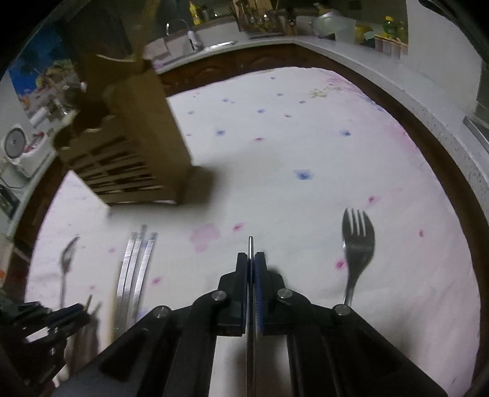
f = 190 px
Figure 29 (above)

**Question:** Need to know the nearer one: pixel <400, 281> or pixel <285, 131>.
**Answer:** I'd say pixel <400, 281>.

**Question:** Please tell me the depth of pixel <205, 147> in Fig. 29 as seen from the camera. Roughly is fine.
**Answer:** I'd say 24 cm.

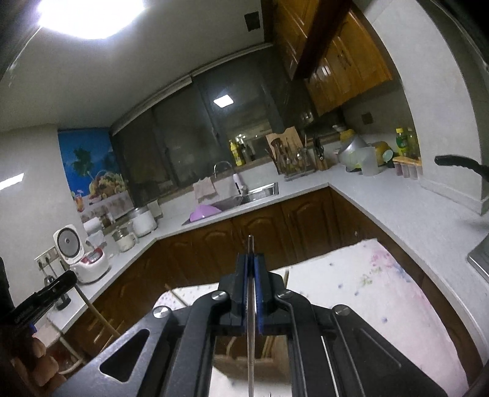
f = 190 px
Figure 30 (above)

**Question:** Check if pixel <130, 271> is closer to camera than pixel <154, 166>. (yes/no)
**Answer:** yes

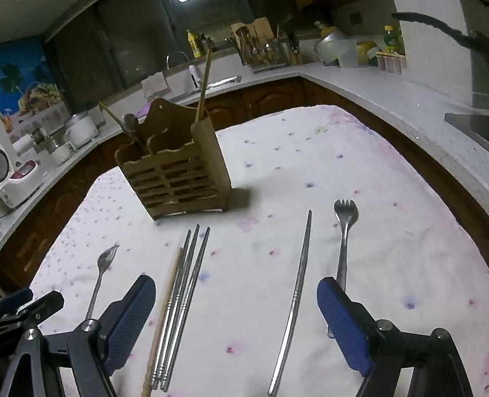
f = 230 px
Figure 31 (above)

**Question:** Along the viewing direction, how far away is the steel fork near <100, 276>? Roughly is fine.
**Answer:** 29 cm, roughly.

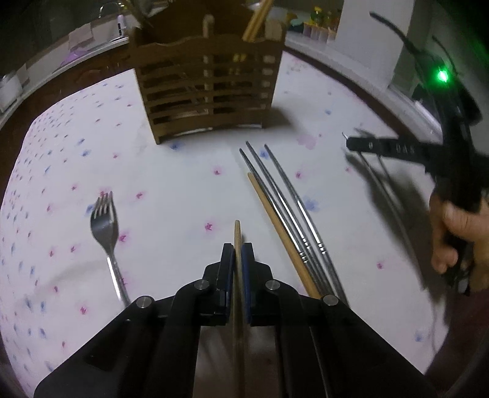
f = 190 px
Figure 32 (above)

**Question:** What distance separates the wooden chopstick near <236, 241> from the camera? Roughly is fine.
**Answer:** 13 cm from the camera.

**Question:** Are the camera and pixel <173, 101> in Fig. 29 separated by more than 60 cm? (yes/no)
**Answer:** no

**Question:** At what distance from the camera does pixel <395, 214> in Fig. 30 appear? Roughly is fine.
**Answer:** I'd estimate 49 cm.

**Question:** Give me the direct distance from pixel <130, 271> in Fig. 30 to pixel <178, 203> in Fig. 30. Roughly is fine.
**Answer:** It's about 99 cm.

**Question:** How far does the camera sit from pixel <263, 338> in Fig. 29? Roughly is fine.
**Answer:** 11 cm or so.

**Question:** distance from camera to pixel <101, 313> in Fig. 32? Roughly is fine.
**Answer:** The camera is 10 cm from pixel <101, 313> in Fig. 32.

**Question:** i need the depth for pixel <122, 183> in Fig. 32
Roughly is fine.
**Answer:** About 17 cm.

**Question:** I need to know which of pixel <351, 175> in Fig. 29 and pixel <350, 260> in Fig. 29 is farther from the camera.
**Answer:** Pixel <351, 175> in Fig. 29, I'd say.

